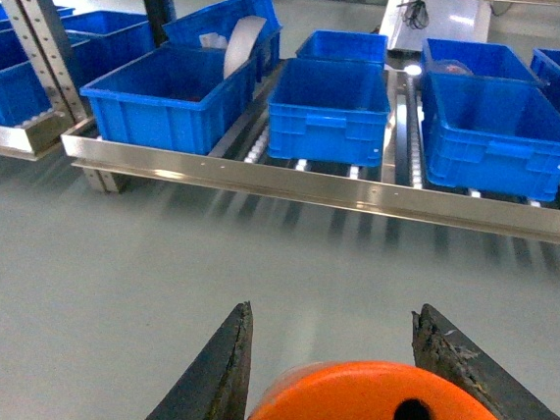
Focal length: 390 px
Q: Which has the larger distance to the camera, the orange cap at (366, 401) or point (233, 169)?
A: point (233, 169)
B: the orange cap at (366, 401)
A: A
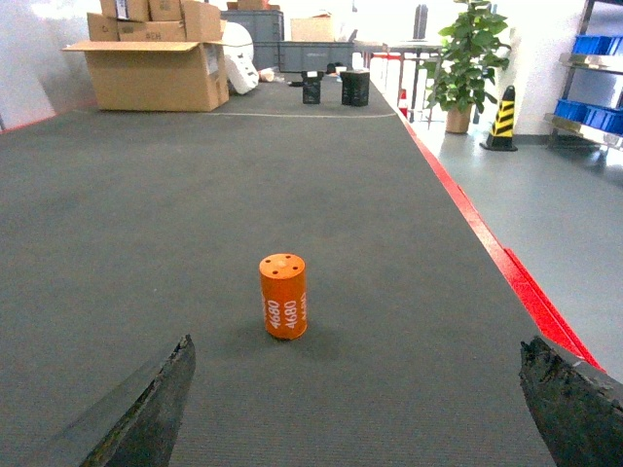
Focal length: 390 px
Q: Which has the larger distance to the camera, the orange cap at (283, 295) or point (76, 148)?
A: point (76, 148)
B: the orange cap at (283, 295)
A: A
